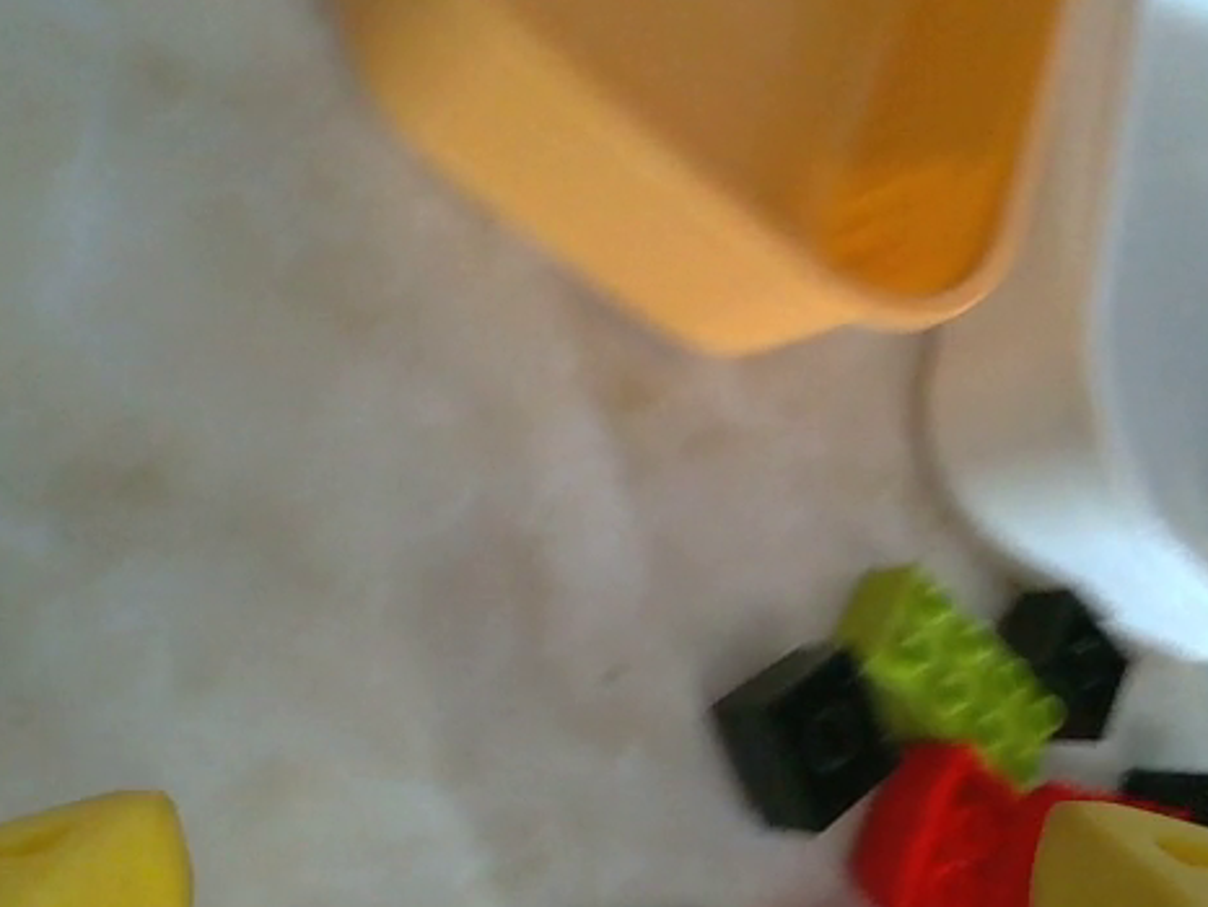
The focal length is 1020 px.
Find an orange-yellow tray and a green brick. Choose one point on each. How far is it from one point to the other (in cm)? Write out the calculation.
Orange-yellow tray: at (750, 81), depth ≈ 28.4 cm
Green brick: at (957, 664), depth ≈ 25.9 cm
Offset in the image plane ≈ 16.5 cm
Depth offset = 28.4 − 25.9 = 2.5 cm
Distance = √(offset in the image plane² + depth offset²) = √(16.5² + 2.5²) = 16.7 cm
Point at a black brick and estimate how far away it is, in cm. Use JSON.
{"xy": [807, 737], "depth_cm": 22.6}
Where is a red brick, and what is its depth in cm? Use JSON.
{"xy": [944, 833], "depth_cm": 24.5}
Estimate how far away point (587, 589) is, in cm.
23.0
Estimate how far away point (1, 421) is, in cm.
17.6
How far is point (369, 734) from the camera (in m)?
0.198
